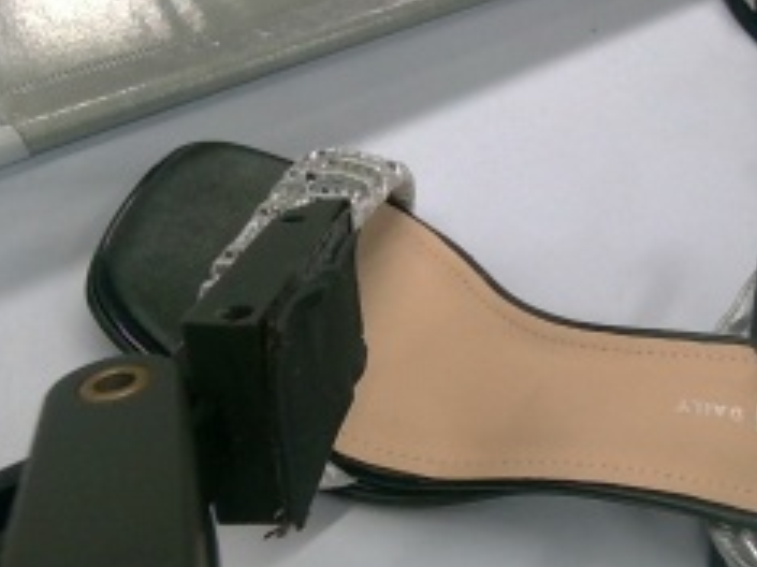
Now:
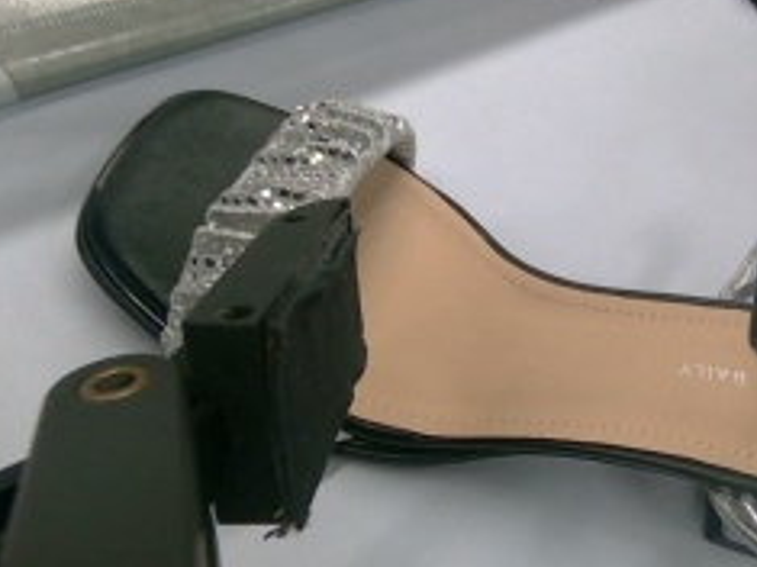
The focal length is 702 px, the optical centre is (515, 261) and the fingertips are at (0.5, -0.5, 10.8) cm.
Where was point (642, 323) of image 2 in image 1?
[640, 361]
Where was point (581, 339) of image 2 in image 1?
[579, 382]
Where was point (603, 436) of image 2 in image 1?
[604, 475]
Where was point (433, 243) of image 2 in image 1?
[433, 284]
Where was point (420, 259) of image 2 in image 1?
[421, 301]
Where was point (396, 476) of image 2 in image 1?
[400, 518]
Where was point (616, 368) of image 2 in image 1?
[614, 411]
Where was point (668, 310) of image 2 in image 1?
[665, 347]
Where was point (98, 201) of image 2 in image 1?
[106, 255]
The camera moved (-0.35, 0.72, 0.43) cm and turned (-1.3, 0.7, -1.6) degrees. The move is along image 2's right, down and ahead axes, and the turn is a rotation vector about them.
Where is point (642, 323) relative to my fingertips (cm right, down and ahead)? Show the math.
Match in image 1: (640, 361)
Lens distortion: small
With the camera's turn undone = (640, 361) rotated by (1.3, -0.7, 1.6) degrees = (628, 348)
Parallax in y = 348 − 323 = 25 px
Pixels from centre = 348 − 261 = 87 px
Depth = (focal length × move down − pixels from centre × move ahead) ÷ parallax = (702 × 0.72 − 87 × 0.43) ÷ 25 = (505.44 − 37.41) ÷ 25 = 468.03 ÷ 25 = 18.7 cm
Right of the camera = (x − centre x) × depth ÷ focal length = (642 − 515) × 18.7 ÷ 702 = 3.4 cm
Down from the camera = (y − centre y) × depth ÷ focal length = (323 − 261) × 18.7 ÷ 702 = 1.7 cm
Offset = (right, down, depth) − fingertips = (3.4, 1.7, 18.7) − (0.5, -0.5, 10.8) = (2.9, 2.2, 7.9) cm
Between the fingers? no
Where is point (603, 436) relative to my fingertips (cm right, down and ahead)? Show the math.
Match in image 1: (604, 475)
Lens distortion: small
With the camera's turn undone = (604, 475) rotated by (1.3, -0.7, 1.6) degrees = (589, 460)
Parallax in y = 460 − 436 = 24 px
Pixels from centre = 460 − 261 = 199 px
Depth = (focal length × move down − pixels from centre × move ahead) ÷ parallax = (702 × 0.72 − 199 × 0.43) ÷ 24 = (505.44 − 85.57) ÷ 24 = 419.87 ÷ 24 = 17.5 cm
Right of the camera = (x − centre x) × depth ÷ focal length = (603 − 515) × 17.5 ÷ 702 = 2.2 cm
Down from the camera = (y − centre y) × depth ÷ focal length = (436 − 261) × 17.5 ÷ 702 = 4.4 cm
Offset = (right, down, depth) − fingertips = (2.2, 4.4, 17.5) − (0.5, -0.5, 10.8) = (1.7, 4.9, 6.7) cm
Between the fingers? no
